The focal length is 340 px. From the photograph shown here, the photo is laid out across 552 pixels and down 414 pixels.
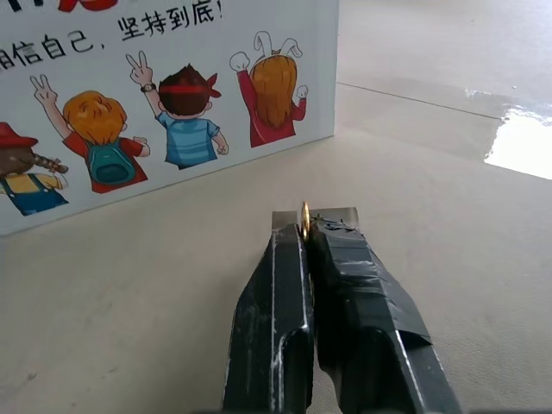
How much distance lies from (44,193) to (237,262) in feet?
0.275

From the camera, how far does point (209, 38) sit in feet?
0.376

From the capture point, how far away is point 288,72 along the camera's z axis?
13.3cm

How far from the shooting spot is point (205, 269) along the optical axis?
5.01 inches

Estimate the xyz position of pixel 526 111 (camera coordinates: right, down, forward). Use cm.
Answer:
(12.8, -4.8, 16.7)

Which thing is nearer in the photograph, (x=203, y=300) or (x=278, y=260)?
(x=278, y=260)

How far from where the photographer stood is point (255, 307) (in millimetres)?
64

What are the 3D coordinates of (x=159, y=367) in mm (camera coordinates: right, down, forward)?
(-35, 50, 106)

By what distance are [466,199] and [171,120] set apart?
122mm

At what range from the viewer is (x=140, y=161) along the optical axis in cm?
14.1

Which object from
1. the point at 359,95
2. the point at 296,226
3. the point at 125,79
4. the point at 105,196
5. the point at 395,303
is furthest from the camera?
the point at 359,95

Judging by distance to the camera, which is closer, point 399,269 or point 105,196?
point 399,269

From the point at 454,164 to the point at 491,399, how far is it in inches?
3.73

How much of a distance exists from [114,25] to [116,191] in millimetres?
69

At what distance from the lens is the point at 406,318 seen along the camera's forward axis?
6.1 cm

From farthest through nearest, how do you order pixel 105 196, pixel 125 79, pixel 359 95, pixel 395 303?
pixel 359 95, pixel 105 196, pixel 125 79, pixel 395 303

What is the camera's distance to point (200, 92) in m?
0.128

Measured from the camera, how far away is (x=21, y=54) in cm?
10.1

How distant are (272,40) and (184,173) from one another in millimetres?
67

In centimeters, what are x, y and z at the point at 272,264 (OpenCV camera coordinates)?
(0.1, 1.2, 7.4)

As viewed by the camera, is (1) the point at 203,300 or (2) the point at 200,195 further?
(2) the point at 200,195

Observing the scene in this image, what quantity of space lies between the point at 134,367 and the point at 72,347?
0.025 m

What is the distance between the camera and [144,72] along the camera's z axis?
0.379 feet
